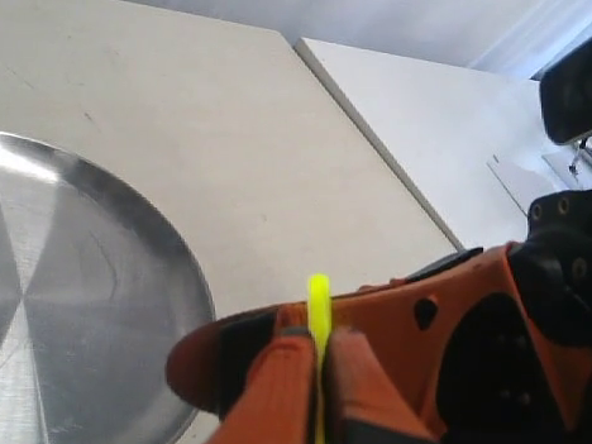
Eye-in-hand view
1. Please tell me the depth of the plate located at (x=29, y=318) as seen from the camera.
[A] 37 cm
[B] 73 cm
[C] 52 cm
A
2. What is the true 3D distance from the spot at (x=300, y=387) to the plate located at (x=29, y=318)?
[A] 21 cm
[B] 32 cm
B
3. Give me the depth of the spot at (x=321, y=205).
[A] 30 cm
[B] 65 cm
B
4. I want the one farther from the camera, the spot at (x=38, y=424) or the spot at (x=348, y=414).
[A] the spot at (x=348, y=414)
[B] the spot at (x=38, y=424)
B
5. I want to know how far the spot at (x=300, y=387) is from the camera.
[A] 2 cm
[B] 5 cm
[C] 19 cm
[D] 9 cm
D
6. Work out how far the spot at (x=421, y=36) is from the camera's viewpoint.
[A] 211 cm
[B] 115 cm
B
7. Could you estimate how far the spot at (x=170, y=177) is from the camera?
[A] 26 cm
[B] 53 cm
B
